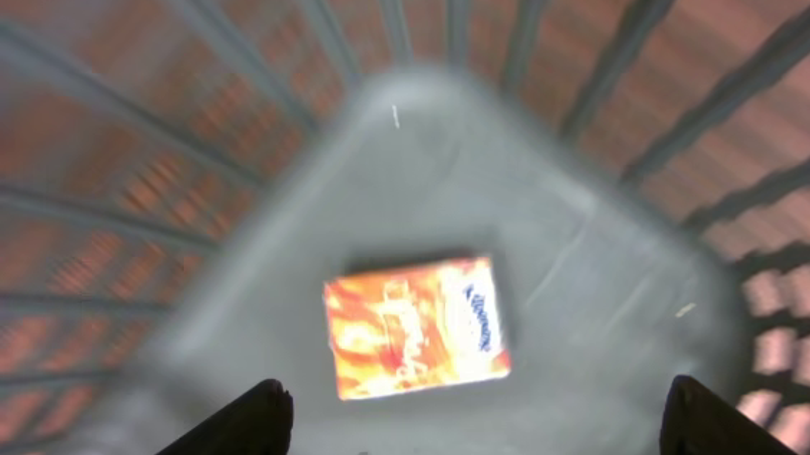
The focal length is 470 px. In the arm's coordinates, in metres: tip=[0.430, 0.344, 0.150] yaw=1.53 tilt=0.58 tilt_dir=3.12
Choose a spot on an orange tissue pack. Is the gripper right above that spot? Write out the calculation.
Orange tissue pack: pixel (417, 338)
Spot straight below the gripper: (462, 347)
Gap right in the picture ≈ -0.020 m
Gap up in the picture ≈ 0.004 m
Picture right, in the arm's axes = (cos(yaw), sin(yaw)) = (cos(1.53), sin(1.53)) = (0.041, 0.999)
Picture up, in the arm's axes = (-sin(yaw), cos(yaw)) = (-0.999, 0.041)
Move = gap right * picture right + gap up * picture up = -0.020 * (0.041, 0.999) + 0.004 * (-0.999, 0.041) = (-0.005, -0.020) m
Goal = tip + move = (0.430, 0.344) + (-0.005, -0.020) = (0.425, 0.324) m
Length of the move = sqrt((-0.005)^2 + (-0.020)^2) = 0.021 m
Lined up (within 0.02 m)? 0.021 >= 0.02, so no
